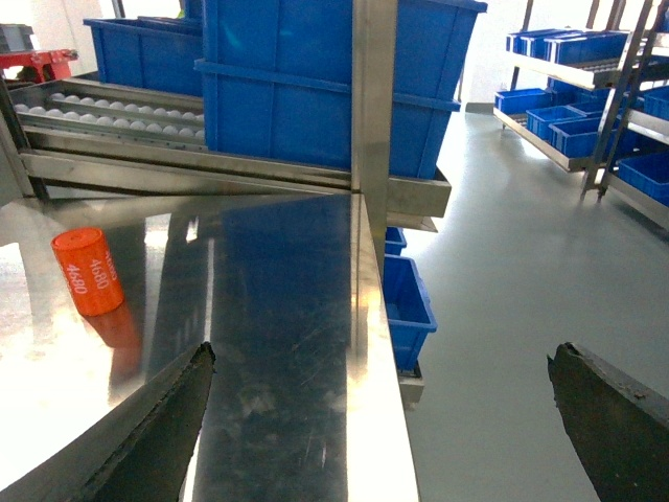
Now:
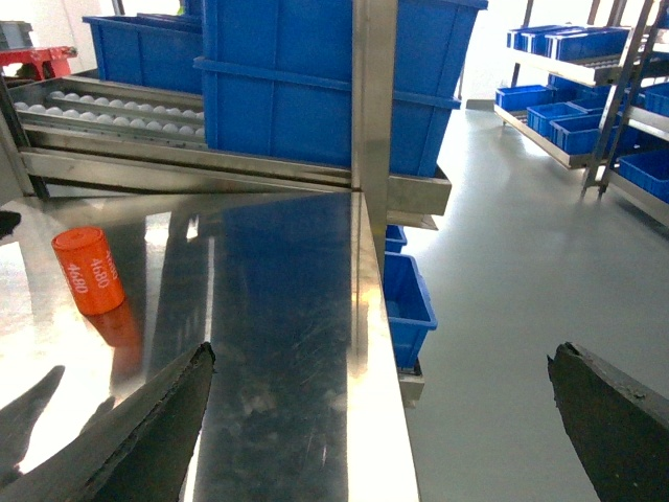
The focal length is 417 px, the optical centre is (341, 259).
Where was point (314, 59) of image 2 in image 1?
[314, 61]
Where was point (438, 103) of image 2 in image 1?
[438, 105]
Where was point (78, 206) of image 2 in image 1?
[78, 207]
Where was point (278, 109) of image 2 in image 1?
[278, 111]
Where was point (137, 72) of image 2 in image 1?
[137, 75]
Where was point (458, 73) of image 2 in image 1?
[457, 76]
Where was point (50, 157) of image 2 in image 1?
[50, 158]
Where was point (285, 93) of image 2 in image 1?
[285, 95]
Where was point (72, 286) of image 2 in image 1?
[71, 286]
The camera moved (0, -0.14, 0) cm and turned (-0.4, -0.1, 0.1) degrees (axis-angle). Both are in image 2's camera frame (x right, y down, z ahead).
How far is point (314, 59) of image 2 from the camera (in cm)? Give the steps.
In image 1: (314, 61)
Lens distortion: small
Without the rotation = (314, 61) rotated by (0.4, 0.1, -0.1) degrees = (314, 57)
Shift in y = 57 - 59 = -2 px, too small to triangulate
Depth: about 72.4 cm
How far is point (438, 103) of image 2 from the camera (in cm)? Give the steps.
In image 1: (438, 105)
Lens distortion: small
Without the rotation = (438, 105) rotated by (0.4, 0.1, -0.1) degrees = (439, 101)
Shift in y = 101 - 103 = -2 px, too small to triangulate
Depth: about 74.7 cm
